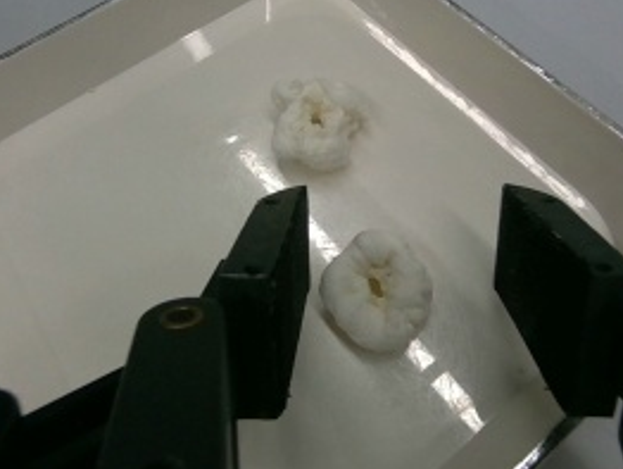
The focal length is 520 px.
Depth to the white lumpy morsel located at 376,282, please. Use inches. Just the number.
4.1
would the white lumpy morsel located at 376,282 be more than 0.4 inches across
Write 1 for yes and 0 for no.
1
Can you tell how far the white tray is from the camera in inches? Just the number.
5.3
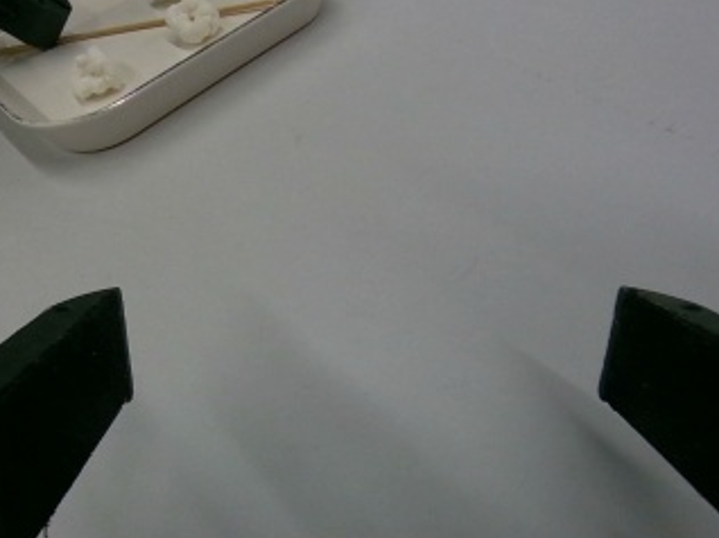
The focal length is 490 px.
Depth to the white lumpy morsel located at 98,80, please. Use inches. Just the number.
7.7
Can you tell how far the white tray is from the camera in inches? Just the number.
6.9
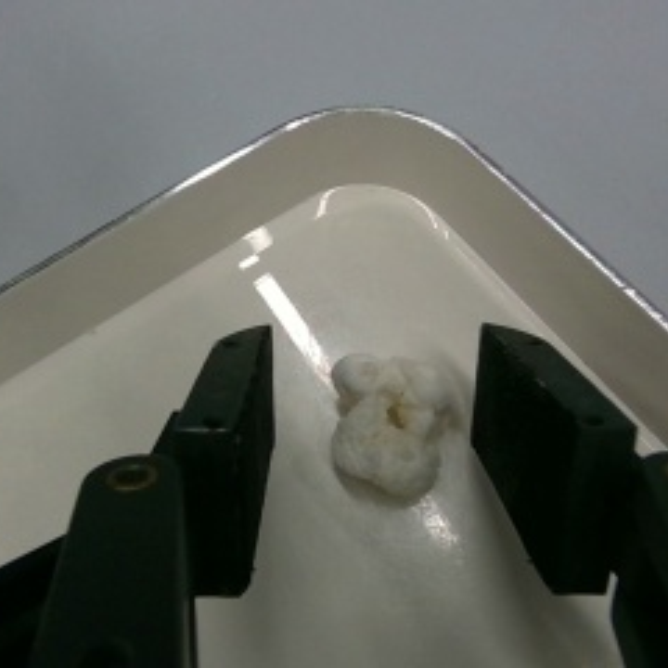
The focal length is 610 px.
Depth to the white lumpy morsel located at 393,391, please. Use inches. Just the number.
4.2
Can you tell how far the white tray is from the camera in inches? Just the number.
5.5
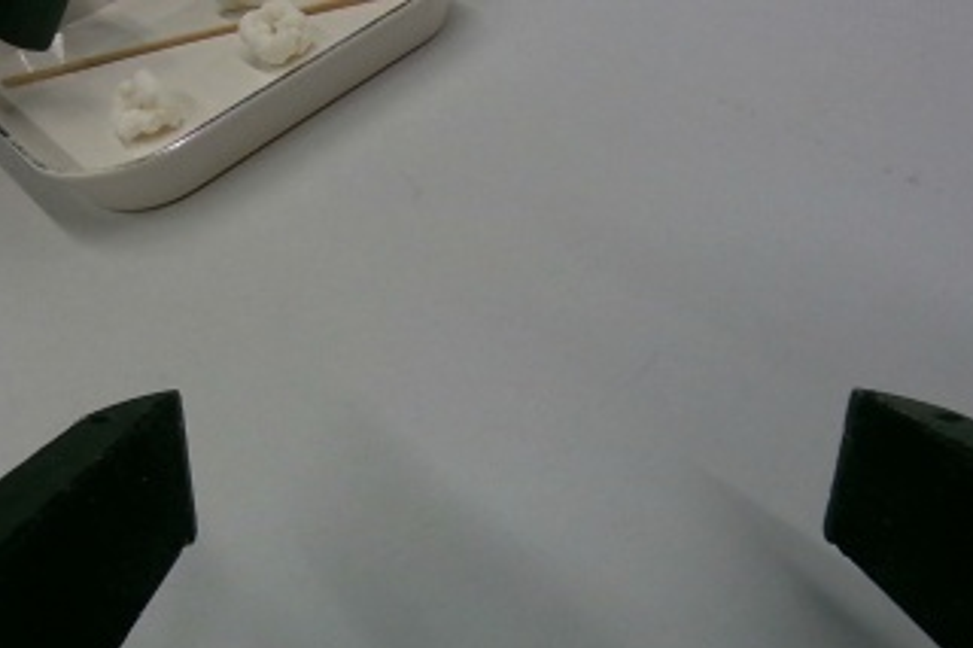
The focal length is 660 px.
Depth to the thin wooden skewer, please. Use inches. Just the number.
9.4
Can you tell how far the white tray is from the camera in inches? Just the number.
8.6
